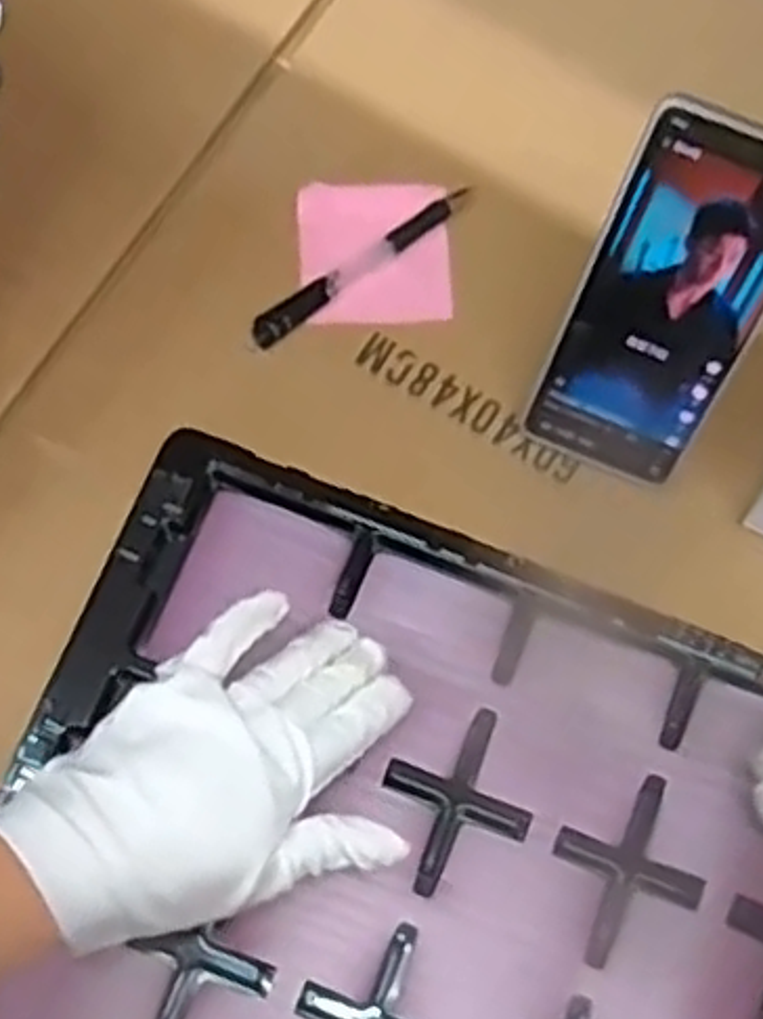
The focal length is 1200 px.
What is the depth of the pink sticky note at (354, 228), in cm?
60.2
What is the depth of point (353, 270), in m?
0.596
